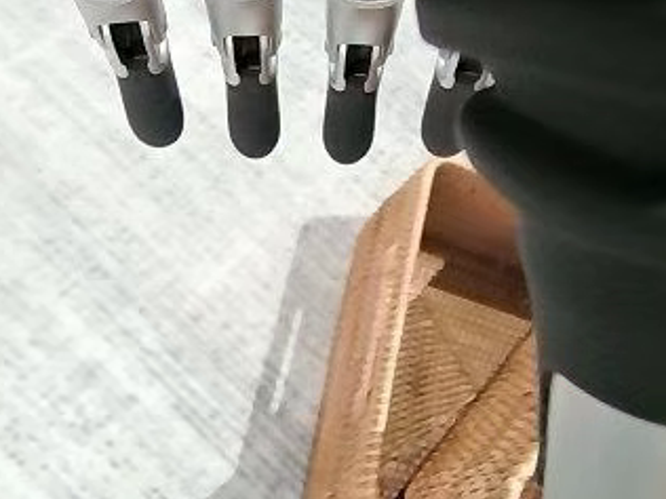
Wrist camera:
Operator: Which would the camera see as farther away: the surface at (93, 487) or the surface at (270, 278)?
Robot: The surface at (270, 278)
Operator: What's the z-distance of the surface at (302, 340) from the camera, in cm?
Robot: ~53.5 cm
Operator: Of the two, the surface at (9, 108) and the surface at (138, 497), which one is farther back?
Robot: The surface at (9, 108)
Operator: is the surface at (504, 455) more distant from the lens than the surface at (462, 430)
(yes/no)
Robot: No
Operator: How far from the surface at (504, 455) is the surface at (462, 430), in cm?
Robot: ~8.2 cm
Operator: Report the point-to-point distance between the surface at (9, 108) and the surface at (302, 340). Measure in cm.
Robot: ~30.5 cm
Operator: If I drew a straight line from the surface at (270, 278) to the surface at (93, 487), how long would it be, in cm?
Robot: ~21.1 cm
